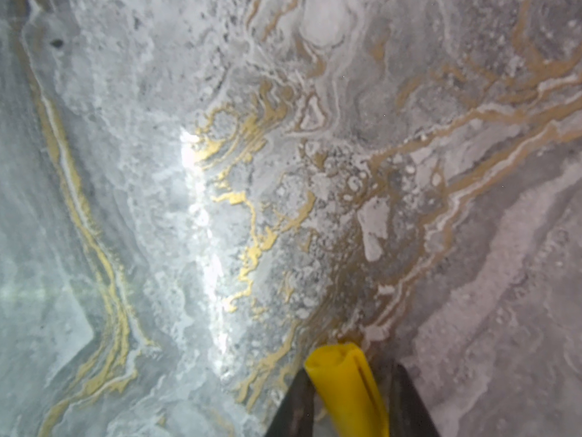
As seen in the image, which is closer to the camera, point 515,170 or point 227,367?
point 515,170

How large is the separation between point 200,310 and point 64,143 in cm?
5.4

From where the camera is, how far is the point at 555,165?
7.7 centimetres

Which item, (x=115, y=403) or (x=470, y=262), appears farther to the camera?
(x=115, y=403)

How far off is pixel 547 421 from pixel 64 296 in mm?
142

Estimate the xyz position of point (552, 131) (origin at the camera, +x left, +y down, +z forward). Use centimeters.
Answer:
(-6.7, -2.1, 7.5)

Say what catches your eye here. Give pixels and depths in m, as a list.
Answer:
- bench (543, 159): 0.077 m

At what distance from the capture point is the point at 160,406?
111 mm

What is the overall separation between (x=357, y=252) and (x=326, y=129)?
0.032m

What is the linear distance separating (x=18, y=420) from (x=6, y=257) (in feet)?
0.154

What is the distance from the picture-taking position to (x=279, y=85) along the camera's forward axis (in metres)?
0.085

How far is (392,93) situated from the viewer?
0.080m

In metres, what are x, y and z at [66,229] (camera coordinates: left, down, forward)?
(0.059, 0.002, 0.103)

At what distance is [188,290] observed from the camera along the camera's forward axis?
10.1cm

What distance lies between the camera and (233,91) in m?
0.087

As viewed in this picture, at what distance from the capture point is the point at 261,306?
0.325ft

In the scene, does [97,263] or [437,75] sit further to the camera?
[97,263]

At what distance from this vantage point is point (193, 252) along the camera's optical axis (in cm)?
9.9
